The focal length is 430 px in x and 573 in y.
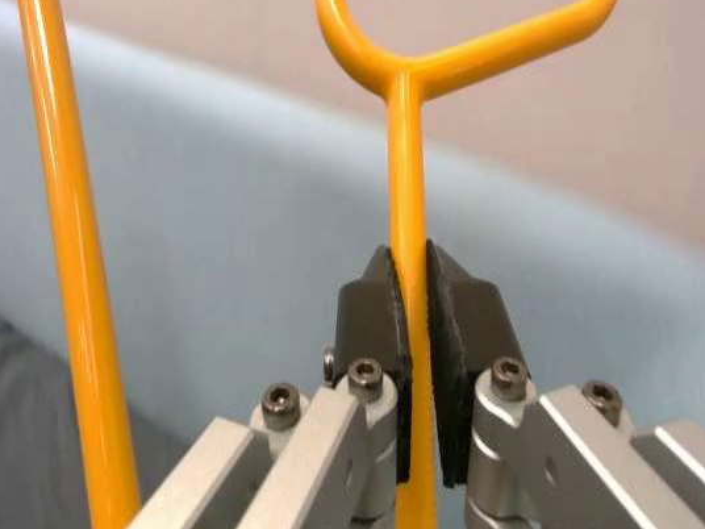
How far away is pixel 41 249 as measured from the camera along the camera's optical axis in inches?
26.86

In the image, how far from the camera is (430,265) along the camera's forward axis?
0.140 meters

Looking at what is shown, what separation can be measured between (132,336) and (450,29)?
0.547 m

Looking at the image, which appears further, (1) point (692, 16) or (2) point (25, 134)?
(2) point (25, 134)

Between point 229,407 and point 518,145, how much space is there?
1.499 ft

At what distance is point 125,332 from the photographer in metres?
0.643

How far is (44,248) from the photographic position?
0.679 meters

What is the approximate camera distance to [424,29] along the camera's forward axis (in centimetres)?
54.5

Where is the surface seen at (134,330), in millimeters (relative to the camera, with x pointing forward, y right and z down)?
(635, -318, 73)

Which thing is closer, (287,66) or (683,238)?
(683,238)

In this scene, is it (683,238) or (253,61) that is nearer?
(683,238)

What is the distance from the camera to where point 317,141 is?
448 mm

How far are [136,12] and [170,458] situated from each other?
0.563 m

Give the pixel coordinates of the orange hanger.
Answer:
(403, 186)

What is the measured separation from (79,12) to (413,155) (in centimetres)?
89.0

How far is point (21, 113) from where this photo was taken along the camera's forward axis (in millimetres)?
641

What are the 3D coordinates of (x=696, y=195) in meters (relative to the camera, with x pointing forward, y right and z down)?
(0.457, 0.382, -0.058)

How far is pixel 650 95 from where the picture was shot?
1.497 feet
